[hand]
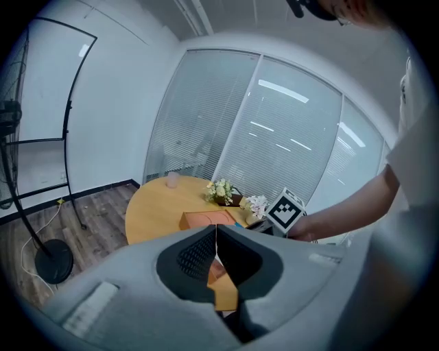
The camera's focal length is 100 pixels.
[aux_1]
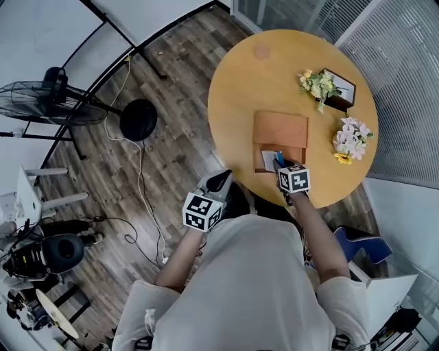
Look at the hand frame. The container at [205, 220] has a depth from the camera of 43.8 cm.
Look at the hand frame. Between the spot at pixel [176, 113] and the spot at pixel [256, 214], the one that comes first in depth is the spot at pixel [256, 214].
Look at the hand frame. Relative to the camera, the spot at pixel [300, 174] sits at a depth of 96.7 cm.
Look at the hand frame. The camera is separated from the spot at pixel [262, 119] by 98.0 cm.
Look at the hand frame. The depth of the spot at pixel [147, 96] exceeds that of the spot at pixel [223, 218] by 62.7 cm.
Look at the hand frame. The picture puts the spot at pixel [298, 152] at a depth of 93.9 cm.
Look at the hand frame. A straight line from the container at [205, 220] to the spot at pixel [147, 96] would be 182.6 cm long.
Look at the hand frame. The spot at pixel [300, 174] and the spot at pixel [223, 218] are 101.2 cm apart.
